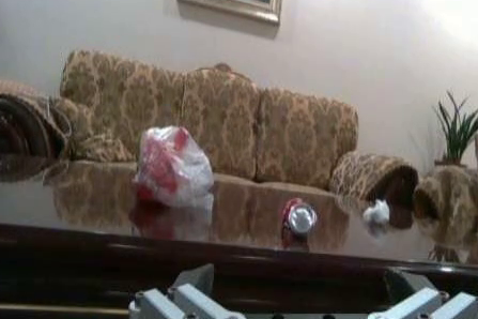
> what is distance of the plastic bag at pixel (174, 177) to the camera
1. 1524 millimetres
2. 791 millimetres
2. 791 millimetres
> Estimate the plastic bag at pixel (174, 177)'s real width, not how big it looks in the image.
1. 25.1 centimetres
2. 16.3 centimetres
2. 16.3 centimetres
